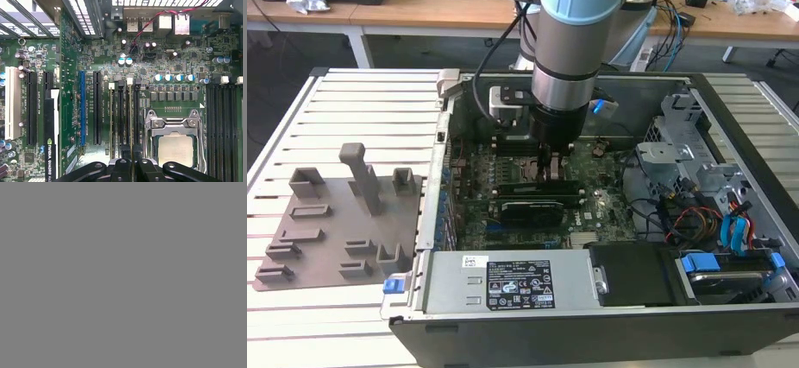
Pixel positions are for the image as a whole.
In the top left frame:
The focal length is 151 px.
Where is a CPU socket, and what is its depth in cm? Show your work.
Location: (175, 148)
Edges: (143, 140), (202, 141)
Size in pixels = sqrt((202 - 143)^2 + (141 - 140)^2) = 59 px
Physical size ≈ 7.5 cm
Depth = focal length * physical size / size in pixels = 151 * 7.5 / 59 = 19.2 cm
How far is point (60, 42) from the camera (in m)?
0.120
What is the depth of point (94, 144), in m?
0.185
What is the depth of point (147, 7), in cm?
15.8
